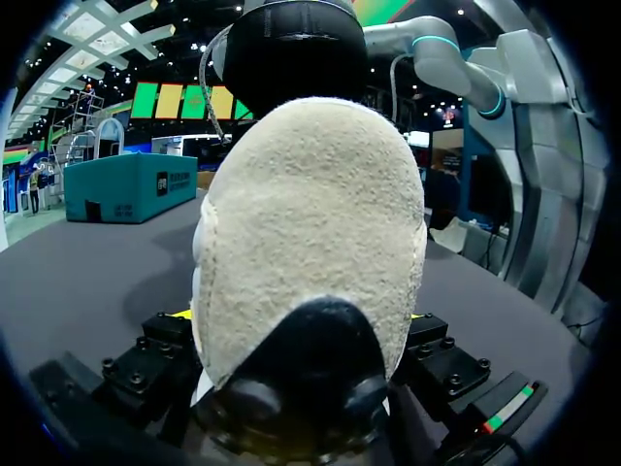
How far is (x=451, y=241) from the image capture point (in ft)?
5.468

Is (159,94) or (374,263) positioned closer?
(374,263)

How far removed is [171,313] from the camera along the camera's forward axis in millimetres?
125

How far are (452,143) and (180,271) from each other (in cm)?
366.8

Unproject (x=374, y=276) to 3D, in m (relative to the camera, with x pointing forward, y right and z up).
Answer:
(0.051, 0.018, -0.011)

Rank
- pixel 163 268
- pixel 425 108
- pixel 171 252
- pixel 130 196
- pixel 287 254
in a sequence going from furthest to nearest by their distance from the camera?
pixel 425 108 → pixel 130 196 → pixel 171 252 → pixel 163 268 → pixel 287 254

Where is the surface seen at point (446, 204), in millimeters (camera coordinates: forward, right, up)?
(2901, 2468, 483)

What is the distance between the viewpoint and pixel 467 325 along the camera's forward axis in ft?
0.414

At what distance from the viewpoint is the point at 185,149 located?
3680mm

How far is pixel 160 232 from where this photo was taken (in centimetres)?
28.4

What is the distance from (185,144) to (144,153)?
4.433 metres

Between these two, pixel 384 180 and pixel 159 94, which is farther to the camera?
pixel 159 94

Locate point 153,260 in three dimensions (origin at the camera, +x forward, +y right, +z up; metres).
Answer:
(0.195, -0.178, -0.034)

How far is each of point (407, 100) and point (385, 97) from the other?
406 mm

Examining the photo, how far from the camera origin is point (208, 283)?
5.0cm

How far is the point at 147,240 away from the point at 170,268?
11.4cm

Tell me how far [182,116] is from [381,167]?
208.91 inches

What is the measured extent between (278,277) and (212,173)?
3.334m

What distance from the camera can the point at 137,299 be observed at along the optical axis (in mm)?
126

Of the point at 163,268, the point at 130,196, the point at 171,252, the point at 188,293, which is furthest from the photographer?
the point at 130,196

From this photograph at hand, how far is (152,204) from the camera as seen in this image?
353 mm

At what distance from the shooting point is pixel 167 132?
362.7 centimetres
